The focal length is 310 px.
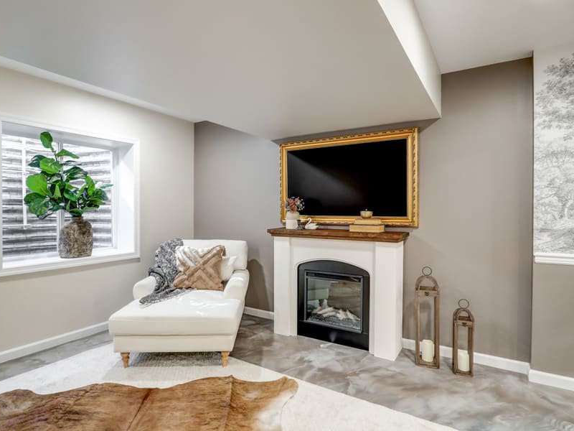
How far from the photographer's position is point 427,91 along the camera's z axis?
2185 millimetres

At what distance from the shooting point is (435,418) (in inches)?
78.2

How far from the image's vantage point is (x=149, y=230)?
386 centimetres

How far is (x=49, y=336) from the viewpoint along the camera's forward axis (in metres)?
2.91

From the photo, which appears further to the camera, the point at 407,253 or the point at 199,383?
the point at 407,253

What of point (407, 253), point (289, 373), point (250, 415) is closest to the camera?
point (250, 415)

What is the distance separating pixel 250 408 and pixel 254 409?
3 centimetres

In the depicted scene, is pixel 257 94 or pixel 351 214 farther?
pixel 351 214

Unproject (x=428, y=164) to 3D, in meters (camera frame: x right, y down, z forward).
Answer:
(1.29, -0.47, 2.89)

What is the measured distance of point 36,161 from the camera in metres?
2.87

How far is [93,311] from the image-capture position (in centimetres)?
327

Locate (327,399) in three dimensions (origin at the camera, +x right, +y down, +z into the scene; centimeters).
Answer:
(28, 127, 216)

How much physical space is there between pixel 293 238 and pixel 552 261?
2106 mm

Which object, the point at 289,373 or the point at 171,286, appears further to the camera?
the point at 171,286

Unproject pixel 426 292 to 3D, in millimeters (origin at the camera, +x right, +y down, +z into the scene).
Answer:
(1184, 650, 2700)

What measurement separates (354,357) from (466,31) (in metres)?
2.65

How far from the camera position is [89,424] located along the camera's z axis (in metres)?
1.85

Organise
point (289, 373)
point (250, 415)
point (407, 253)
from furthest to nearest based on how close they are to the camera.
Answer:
point (407, 253), point (289, 373), point (250, 415)

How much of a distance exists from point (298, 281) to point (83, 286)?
2238 mm

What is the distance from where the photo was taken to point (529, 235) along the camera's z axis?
2.52 m

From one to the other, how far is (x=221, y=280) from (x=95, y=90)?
7.84ft

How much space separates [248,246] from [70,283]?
193 centimetres

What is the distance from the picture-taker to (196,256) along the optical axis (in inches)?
131
